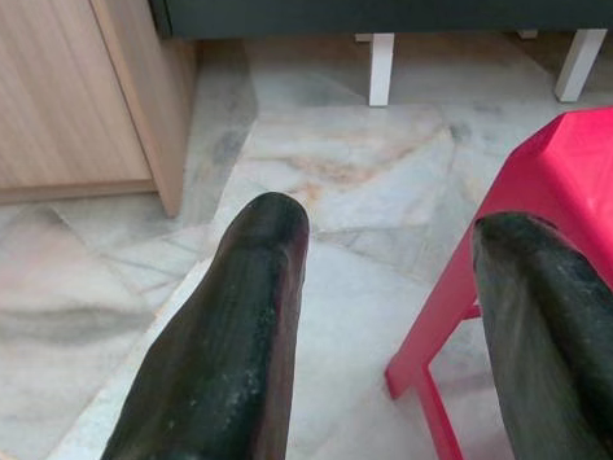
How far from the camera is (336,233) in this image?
850mm

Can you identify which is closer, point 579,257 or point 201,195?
point 579,257

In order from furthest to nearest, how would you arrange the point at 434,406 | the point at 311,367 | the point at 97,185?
the point at 97,185
the point at 311,367
the point at 434,406

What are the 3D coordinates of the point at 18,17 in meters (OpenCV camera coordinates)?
(-0.315, -0.234, 0.588)

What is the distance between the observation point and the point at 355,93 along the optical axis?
42.30 inches

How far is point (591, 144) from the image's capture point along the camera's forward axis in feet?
1.05

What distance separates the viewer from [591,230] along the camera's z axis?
279mm

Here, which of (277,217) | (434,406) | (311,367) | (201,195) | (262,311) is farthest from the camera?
(201,195)

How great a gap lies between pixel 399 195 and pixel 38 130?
0.55 m

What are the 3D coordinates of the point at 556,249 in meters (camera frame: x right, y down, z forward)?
(0.038, 0.003, 0.077)

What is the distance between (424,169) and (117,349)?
57.2 centimetres

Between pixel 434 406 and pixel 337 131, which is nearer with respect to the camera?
pixel 434 406

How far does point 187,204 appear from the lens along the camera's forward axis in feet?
2.93

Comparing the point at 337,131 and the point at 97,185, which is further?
the point at 337,131

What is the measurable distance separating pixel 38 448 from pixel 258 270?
71.2cm

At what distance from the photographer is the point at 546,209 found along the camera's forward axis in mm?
316

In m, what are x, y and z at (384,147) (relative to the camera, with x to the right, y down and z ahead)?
(0.144, -0.155, 0.975)

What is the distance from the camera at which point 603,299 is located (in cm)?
6.7

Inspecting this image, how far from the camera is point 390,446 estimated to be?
647mm

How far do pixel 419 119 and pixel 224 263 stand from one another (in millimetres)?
1000

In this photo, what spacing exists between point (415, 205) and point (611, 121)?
552 mm

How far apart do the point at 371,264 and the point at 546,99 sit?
0.57 meters

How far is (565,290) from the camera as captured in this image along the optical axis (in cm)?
6.8
